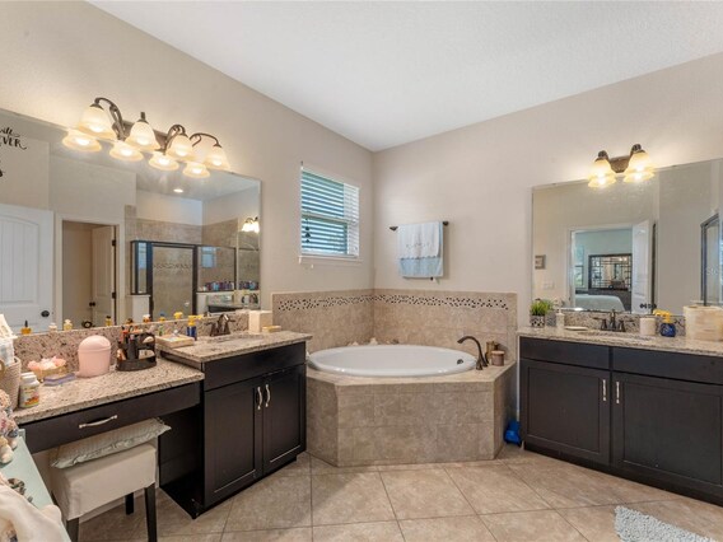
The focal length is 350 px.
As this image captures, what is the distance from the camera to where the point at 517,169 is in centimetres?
316

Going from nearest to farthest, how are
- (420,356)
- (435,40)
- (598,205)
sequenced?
1. (435,40)
2. (598,205)
3. (420,356)

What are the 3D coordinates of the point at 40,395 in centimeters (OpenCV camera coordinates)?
(-132, 51, 135)

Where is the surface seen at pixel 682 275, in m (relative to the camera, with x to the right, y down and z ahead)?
(2.24, 0.03, 2.55)

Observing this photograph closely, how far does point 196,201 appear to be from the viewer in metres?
2.34

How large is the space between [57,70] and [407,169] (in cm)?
293

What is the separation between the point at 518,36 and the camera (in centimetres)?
218

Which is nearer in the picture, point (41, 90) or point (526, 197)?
point (41, 90)

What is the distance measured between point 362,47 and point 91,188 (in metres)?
1.83

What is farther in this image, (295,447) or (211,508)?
(295,447)

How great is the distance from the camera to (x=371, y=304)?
397 cm

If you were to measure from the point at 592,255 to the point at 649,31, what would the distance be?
58.4 inches

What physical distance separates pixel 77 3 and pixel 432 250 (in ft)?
10.1

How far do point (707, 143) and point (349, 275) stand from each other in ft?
9.50

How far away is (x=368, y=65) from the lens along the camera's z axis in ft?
7.88

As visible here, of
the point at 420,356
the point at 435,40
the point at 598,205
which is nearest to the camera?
the point at 435,40

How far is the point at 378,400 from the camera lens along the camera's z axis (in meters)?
2.43

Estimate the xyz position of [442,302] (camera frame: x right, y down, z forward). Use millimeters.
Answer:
(796, 313, 3505)

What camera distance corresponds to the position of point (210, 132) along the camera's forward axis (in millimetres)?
2422

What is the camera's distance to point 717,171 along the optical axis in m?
2.43

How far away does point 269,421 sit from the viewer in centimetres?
216

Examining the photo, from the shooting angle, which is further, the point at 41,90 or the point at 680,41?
the point at 680,41

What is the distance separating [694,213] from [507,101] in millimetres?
1554
